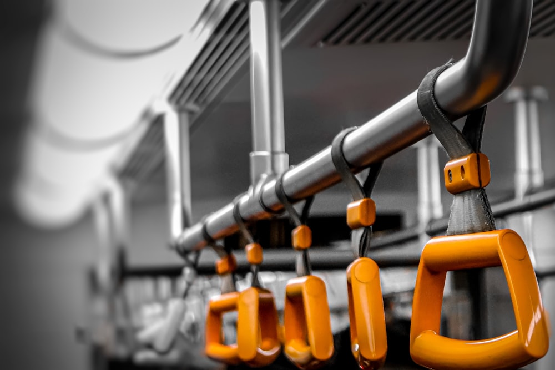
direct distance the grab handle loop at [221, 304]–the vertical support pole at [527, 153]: 49 centimetres.
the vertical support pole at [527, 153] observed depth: 148 centimetres.
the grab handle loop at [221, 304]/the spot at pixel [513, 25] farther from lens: The grab handle loop at [221, 304].
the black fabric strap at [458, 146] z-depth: 109 centimetres.
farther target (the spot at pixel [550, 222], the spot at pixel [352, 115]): The spot at pixel [352, 115].
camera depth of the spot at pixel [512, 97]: 153 centimetres.
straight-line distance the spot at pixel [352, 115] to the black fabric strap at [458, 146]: 62 centimetres.
